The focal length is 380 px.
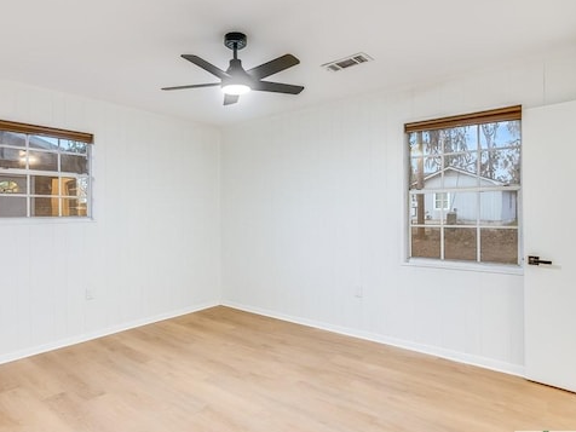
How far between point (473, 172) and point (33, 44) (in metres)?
3.73

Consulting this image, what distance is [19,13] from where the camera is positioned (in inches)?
86.8

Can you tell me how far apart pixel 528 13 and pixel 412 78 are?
1.11 m

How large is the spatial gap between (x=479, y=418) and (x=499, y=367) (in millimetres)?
960

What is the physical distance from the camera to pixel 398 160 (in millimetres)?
3914

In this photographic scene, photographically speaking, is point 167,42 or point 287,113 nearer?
point 167,42

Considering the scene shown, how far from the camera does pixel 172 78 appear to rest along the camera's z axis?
335 cm

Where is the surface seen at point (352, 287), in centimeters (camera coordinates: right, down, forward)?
(69, 78, 421)

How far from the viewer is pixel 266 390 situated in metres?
2.83

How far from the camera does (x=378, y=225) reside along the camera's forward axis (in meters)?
4.04

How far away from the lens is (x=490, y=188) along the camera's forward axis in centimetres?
351

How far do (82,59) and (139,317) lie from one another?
2857 millimetres

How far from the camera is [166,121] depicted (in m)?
4.67

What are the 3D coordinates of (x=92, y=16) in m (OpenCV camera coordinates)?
(-1.22, -1.24, 2.28)

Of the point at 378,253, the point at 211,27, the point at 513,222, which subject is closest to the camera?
the point at 211,27

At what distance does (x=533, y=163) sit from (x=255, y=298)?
336cm

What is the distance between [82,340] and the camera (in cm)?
377

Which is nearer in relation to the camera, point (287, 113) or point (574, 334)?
point (574, 334)

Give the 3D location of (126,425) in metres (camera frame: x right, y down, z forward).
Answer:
(-1.02, 1.32, 2.28)

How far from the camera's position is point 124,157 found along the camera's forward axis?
13.8 feet

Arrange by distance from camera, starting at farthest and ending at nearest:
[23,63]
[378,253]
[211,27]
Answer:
1. [378,253]
2. [23,63]
3. [211,27]

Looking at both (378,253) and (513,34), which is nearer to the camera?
(513,34)

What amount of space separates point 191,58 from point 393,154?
2.34m
